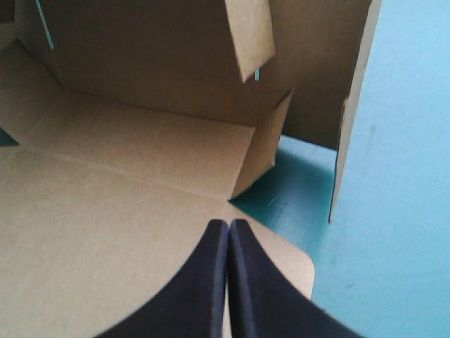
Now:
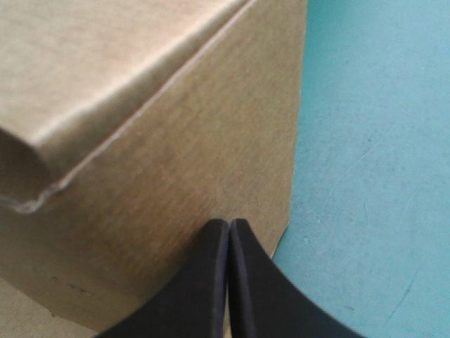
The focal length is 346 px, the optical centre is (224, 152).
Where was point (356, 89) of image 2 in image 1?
hidden
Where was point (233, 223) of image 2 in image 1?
on the gripper
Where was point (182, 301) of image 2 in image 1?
on the gripper
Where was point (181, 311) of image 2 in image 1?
on the gripper
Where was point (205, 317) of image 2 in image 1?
on the gripper
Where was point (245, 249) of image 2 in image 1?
on the gripper
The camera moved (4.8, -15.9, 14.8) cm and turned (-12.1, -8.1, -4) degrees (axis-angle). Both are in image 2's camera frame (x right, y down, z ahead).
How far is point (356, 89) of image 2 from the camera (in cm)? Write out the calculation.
Same point in image 1: hidden, so can't triangulate
Depth by eye ≈ 29.6 cm
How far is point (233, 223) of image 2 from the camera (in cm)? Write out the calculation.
Same point in image 1: it moves with the camera, so can't triangulate
Depth by eye ≈ 11.4 cm
